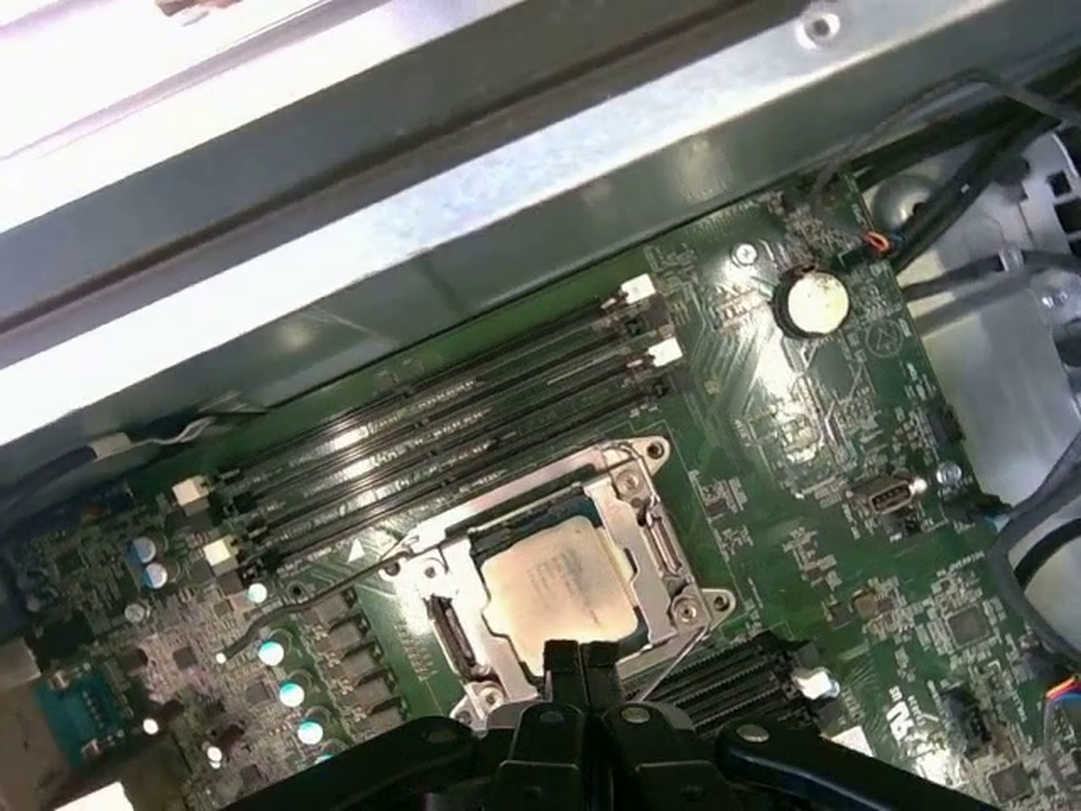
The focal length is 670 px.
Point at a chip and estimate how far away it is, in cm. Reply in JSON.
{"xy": [970, 625], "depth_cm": 22.7}
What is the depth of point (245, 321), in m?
0.07
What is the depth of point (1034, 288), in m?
0.23
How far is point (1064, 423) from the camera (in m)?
0.24
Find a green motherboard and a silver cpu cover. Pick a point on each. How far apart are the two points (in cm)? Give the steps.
Green motherboard: at (789, 431), depth ≈ 22.2 cm
Silver cpu cover: at (568, 553), depth ≈ 21.3 cm
Difference in the image plane ≈ 8.3 cm
Depth difference = 22.2 - 21.3 = 0.9 cm
Straight-line distance = √(difference in the image plane² + depth difference²) = √(8.3² + 0.9²) = 8.3 cm
